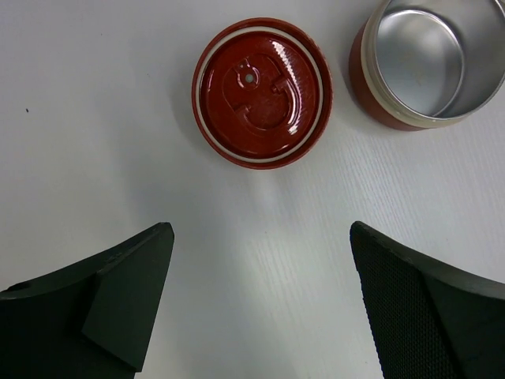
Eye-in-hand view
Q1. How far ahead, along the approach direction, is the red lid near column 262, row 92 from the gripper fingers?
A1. approximately 0.145 metres

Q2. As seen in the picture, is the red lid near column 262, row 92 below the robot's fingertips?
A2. no

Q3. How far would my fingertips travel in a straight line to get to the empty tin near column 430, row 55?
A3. approximately 0.248 metres

